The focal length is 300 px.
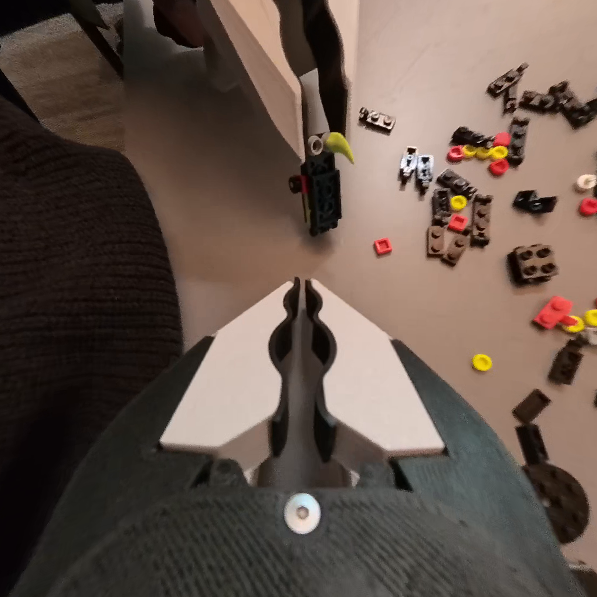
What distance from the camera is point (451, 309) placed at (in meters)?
0.15

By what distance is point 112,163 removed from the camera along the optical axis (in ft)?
0.60

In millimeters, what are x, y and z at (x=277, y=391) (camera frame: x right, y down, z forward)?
(-5, 24, 76)

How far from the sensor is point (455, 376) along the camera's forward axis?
0.15 metres

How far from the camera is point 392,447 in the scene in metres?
0.06

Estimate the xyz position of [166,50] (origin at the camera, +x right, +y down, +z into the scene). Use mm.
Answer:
(-94, -179, 224)

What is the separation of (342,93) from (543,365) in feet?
0.51

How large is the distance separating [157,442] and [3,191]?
163mm

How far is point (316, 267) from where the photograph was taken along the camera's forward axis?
17.0 centimetres

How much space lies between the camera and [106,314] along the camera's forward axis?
0.14 metres

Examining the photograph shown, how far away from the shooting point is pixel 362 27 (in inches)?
8.06

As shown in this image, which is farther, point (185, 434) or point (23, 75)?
point (23, 75)

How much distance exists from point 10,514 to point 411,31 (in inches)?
12.75

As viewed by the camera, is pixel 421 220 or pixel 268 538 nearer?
pixel 268 538

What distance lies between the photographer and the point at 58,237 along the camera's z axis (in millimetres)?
148

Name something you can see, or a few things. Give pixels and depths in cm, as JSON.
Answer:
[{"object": "grey round socket", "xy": [316, 143], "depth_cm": 13.5}]

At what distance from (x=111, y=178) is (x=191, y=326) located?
96mm

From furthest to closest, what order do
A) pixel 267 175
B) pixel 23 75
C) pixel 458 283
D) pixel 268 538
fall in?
1. pixel 23 75
2. pixel 267 175
3. pixel 458 283
4. pixel 268 538
